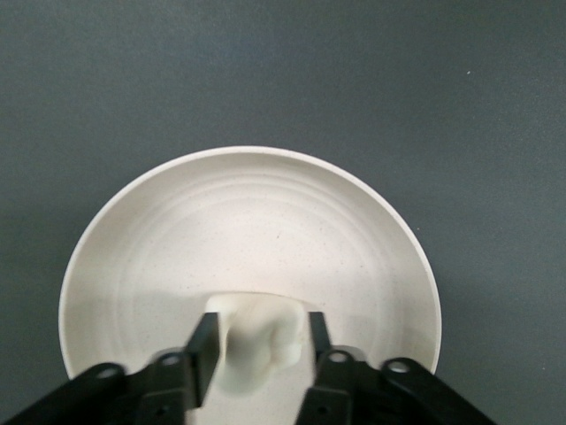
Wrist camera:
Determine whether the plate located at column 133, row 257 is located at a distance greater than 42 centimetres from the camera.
No.
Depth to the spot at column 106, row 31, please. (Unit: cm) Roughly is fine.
17 centimetres.
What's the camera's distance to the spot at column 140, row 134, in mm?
180 millimetres.
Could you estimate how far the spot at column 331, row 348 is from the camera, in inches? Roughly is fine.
5 inches.
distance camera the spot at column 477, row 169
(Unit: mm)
181 millimetres.
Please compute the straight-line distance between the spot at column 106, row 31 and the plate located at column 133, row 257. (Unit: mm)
116 millimetres.
